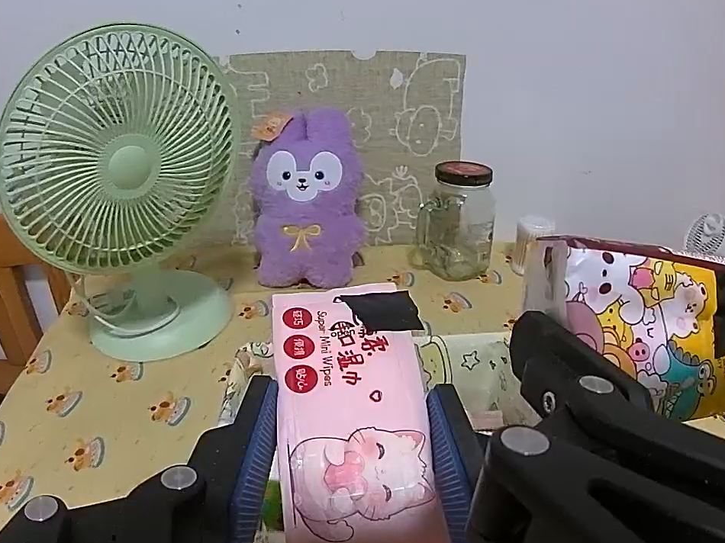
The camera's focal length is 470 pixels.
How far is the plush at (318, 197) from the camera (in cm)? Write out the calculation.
Physical size ≈ 12.5 cm
Edges: (255, 200), (357, 196)
Size in pixels = sqrt((357 - 255)^2 + (200 - 196)^2) = 102 px
Depth = focal length * physical size / size in pixels = 470 * 12.5 / 102 = 57.6 cm
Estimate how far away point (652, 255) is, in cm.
10.5
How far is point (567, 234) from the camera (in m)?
0.720
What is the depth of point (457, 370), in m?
0.324
